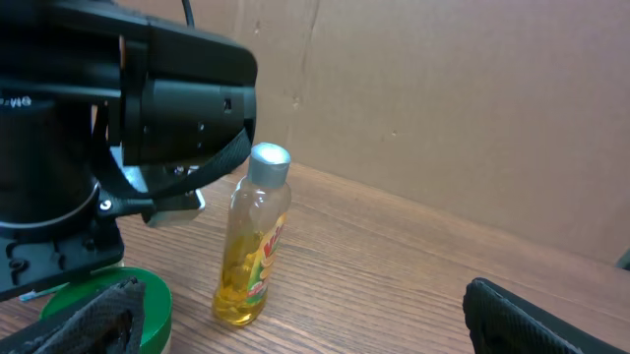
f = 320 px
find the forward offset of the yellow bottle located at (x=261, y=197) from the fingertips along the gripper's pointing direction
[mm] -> About 140 millimeters, forward only.
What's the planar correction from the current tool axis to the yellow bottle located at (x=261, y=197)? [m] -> You'd move 0.039 meters left and 0.043 meters down.
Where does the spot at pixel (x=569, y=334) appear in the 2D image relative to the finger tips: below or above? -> In the 2D image, the spot at pixel (x=569, y=334) is below the finger tips.
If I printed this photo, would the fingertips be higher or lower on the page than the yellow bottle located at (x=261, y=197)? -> In the photo, the fingertips appear lower than the yellow bottle located at (x=261, y=197).
